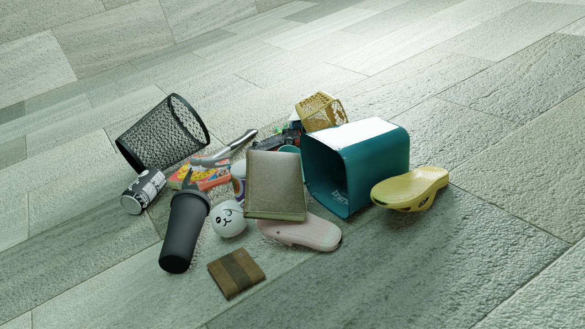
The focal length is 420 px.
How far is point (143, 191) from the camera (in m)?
1.24
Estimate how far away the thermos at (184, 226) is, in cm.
105.7
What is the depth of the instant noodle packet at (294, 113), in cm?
145.0
